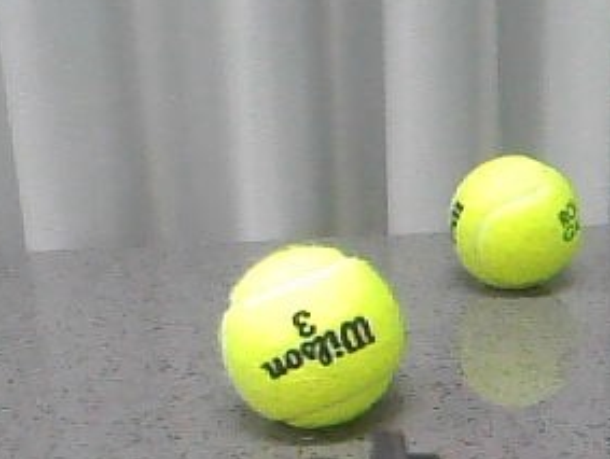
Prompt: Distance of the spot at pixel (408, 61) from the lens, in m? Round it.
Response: 0.64

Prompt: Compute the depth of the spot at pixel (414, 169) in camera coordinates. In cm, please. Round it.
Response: 66

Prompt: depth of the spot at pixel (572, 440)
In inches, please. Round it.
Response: 15

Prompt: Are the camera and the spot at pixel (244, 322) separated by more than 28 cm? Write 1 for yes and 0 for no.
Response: 1

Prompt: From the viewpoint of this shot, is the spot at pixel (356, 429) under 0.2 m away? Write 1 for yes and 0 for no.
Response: 0

